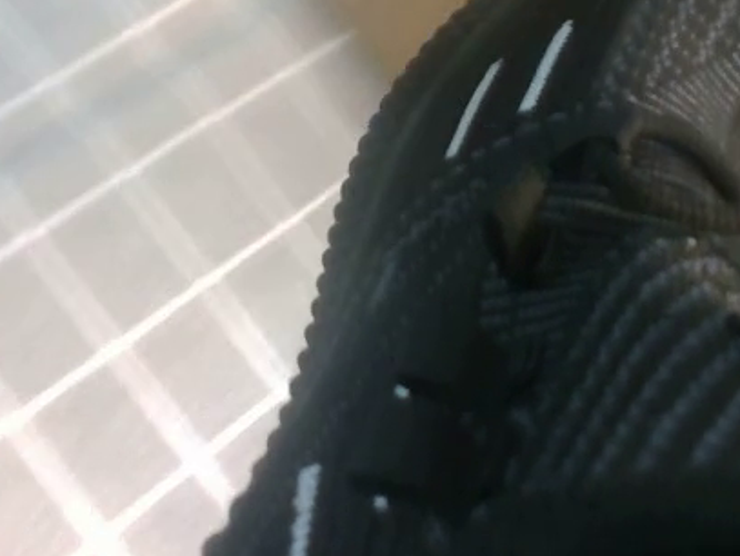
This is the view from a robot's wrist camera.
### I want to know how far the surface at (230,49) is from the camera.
0.427 m

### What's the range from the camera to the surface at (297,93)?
0.430 m

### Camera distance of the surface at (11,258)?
0.382 m

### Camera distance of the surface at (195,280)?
0.397 m

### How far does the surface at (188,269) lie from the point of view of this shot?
0.397 m

